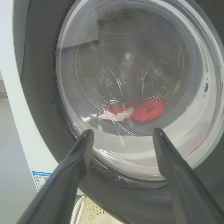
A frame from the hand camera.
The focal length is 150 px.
Determine whether the washing machine at (18, 118) is positioned farther from the camera than the spot at (51, 41). -> Yes
Can you measure the spot at (77, 20) to the washing machine at (18, 118), in centimetres? Just the number. -> 29
Report the depth value at the spot at (10, 125). (in centimetres) Just the number. -> 96
Identify the one closer to the camera: the spot at (77, 20) or the spot at (135, 118). -> spot at (77, 20)
Along the viewing direction, how far away is the spot at (41, 174), in centimetres? Just the number. -> 53
